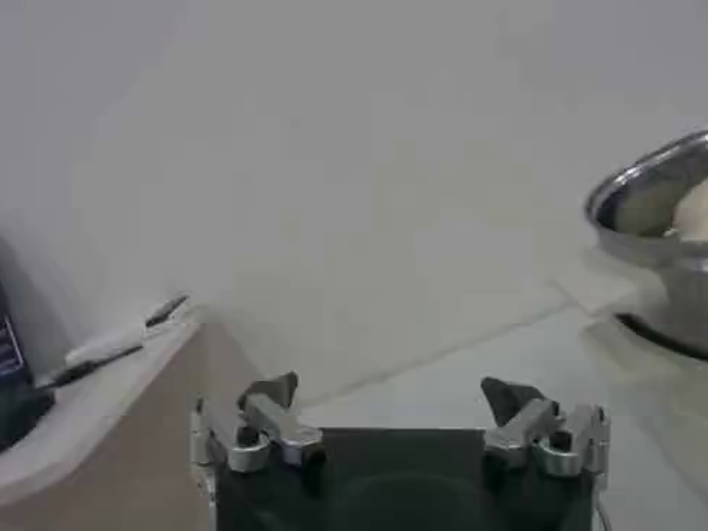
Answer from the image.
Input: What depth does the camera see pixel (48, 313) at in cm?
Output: About 74 cm
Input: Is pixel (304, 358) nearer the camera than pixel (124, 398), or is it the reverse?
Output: Pixel (124, 398)
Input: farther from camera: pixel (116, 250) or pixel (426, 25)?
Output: Pixel (116, 250)
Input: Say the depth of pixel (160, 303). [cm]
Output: About 72 cm
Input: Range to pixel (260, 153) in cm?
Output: About 66 cm
